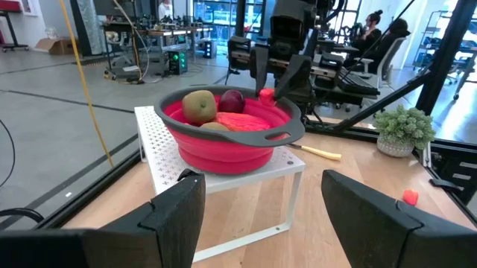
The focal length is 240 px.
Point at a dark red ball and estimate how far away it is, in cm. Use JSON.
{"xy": [233, 100], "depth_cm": 38.7}
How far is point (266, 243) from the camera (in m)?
0.394
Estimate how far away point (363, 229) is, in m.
0.075
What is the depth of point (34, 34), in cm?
564.5
